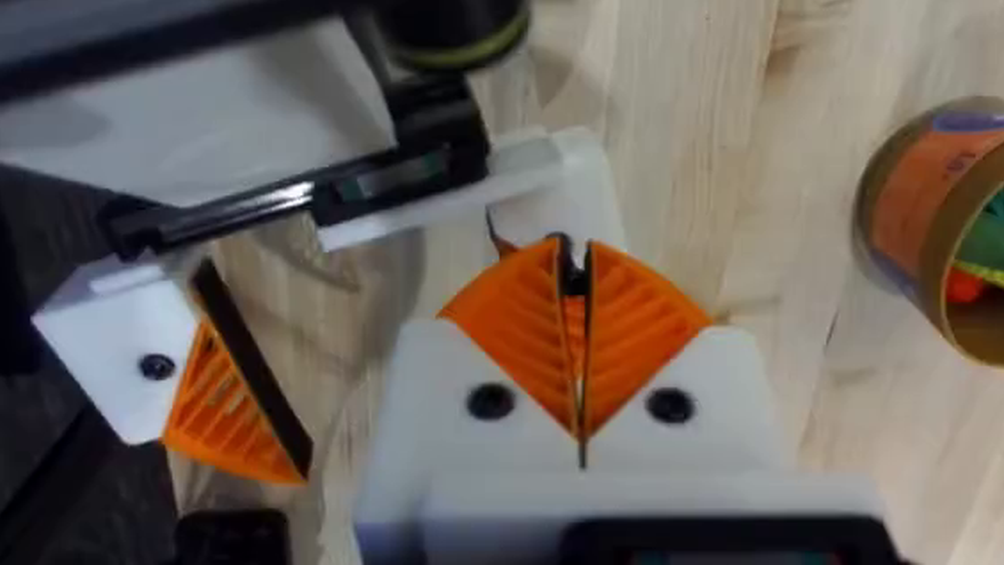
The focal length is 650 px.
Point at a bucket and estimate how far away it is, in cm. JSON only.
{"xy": [944, 164], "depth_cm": 36.0}
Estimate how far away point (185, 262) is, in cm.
20.2
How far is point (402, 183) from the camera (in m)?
0.18
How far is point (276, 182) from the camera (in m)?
0.17
